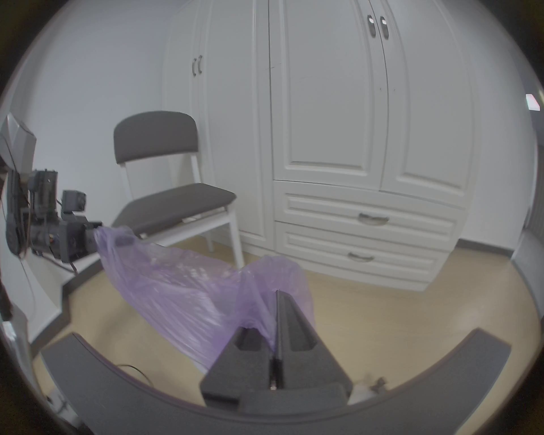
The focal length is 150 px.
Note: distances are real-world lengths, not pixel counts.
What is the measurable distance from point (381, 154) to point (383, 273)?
0.495 meters

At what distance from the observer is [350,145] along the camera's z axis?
1.359 ft

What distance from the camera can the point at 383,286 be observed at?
558 mm

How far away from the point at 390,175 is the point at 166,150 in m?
0.881

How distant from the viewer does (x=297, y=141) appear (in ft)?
1.574

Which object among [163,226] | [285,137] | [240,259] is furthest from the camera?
[240,259]

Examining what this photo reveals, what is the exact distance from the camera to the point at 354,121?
0.375m

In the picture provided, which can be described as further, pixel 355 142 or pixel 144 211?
pixel 355 142

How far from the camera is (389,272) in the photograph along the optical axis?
0.513 metres

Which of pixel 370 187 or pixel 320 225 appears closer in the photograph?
pixel 370 187

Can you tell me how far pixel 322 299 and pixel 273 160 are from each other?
607mm

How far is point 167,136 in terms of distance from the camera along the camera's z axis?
50.8cm

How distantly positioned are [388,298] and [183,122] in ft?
4.029

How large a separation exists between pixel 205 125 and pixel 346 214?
75.3 centimetres

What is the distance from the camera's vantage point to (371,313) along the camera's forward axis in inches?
17.90

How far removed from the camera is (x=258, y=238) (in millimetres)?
758

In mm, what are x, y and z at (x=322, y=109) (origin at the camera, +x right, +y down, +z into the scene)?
(166, -356, 400)

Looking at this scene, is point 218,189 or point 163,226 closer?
point 163,226

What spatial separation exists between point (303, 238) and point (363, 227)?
0.256 metres

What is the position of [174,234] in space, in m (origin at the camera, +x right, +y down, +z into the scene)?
(-0.267, 0.046, 0.355)

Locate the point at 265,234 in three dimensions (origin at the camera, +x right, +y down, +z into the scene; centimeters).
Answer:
(-3.3, 8.4, 72.9)

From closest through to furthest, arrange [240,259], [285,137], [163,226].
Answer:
[163,226], [285,137], [240,259]

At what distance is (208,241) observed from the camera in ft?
2.776
